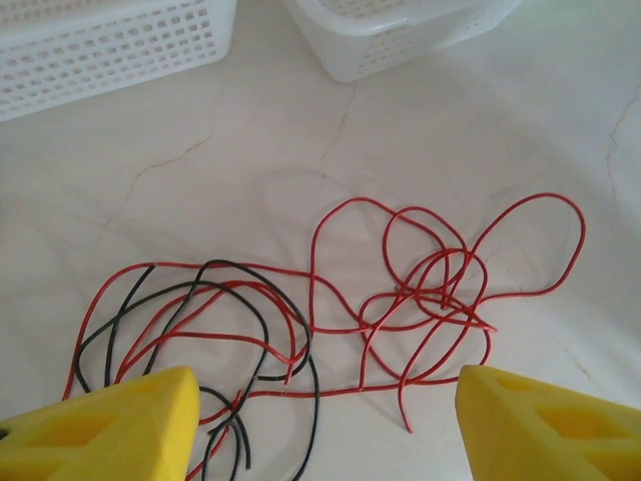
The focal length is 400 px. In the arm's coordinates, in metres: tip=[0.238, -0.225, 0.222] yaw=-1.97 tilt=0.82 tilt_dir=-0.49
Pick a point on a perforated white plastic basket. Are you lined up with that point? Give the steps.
Perforated white plastic basket: pixel (67, 50)
Spot straight below the gripper: (301, 391)
Gap right in the picture ≈ -0.166 m
Gap up in the picture ≈ 0.222 m
Picture right, in the arm's axes = (cos(yaw), sin(yaw)) = (cos(-1.97), sin(-1.97)) = (-0.389, -0.921)
Picture up, in the arm's axes = (-sin(yaw), cos(yaw)) = (0.921, -0.389)
Move = gap right * picture right + gap up * picture up = -0.166 * (-0.389, -0.921) + 0.222 * (0.921, -0.389) = (0.269, 0.067) m
Target = tip + move = (0.238, -0.225) + (0.269, 0.067) = (0.507, -0.158) m
Length of the move = sqrt(0.269^2 + 0.067^2) = 0.277 m
Lined up (within 0.02 m)? 0.277 >= 0.02, so no
